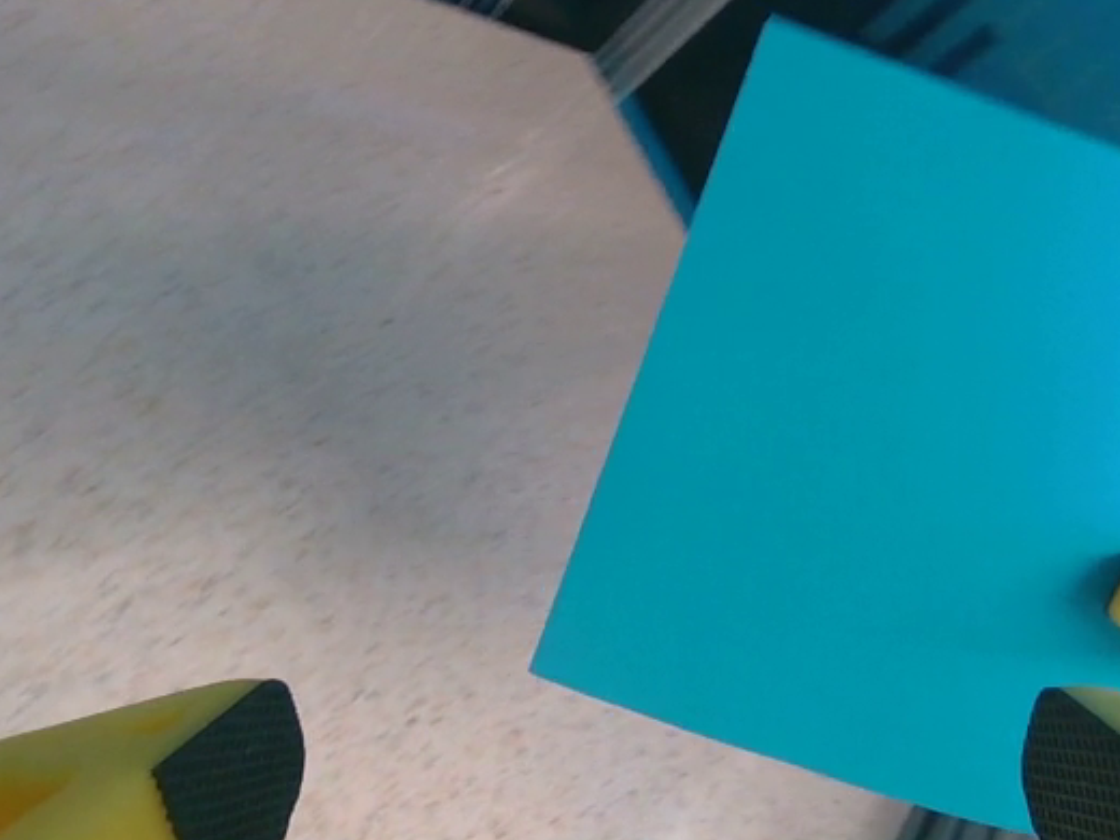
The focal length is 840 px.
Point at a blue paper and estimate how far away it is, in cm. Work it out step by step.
Location: (961, 365)
Endpoints: (843, 779), (1076, 135)
Span in the image = √((1076 − 843)² + (779 − 135)²) = 685 px
True span ≈ 15.5 cm
Distance = focal length × true span / span in the image = 840 × 15.5 / 685 = 19.0 cm
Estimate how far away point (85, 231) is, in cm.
34.6
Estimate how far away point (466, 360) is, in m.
0.479
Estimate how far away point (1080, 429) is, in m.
0.181
